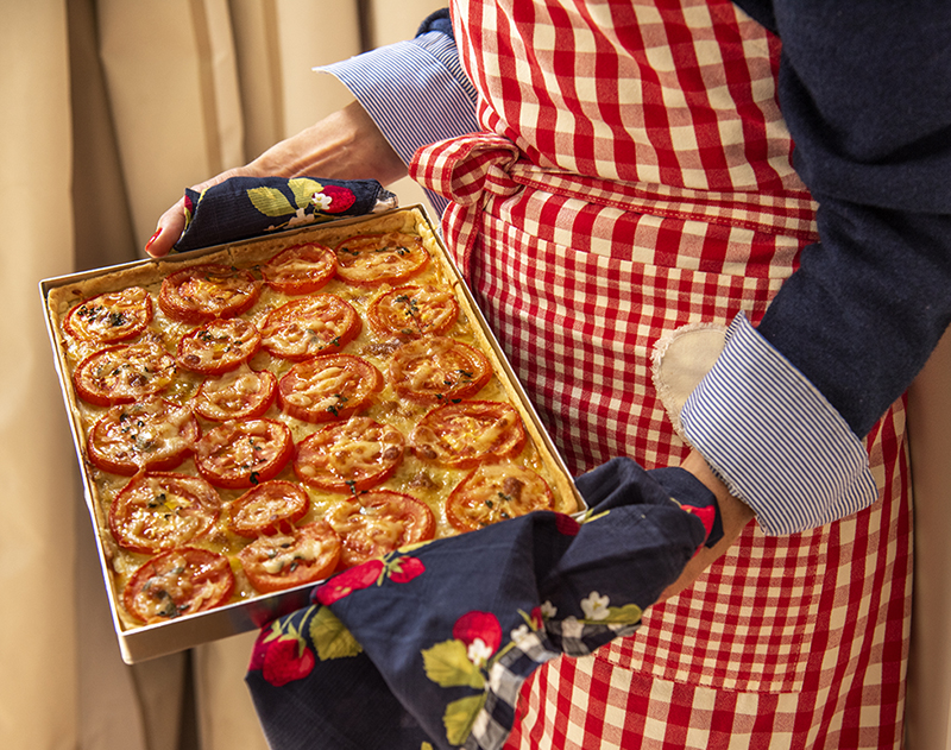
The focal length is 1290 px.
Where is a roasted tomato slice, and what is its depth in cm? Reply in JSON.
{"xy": [468, 434], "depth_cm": 76.5}
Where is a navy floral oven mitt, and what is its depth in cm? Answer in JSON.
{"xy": [275, 206], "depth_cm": 89.9}
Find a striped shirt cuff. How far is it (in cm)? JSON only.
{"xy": [775, 437], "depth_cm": 70.8}
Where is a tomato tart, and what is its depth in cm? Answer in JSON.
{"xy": [289, 413], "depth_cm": 80.1}
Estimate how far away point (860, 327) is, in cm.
69.3
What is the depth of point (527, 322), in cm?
84.4
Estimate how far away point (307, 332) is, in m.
0.843
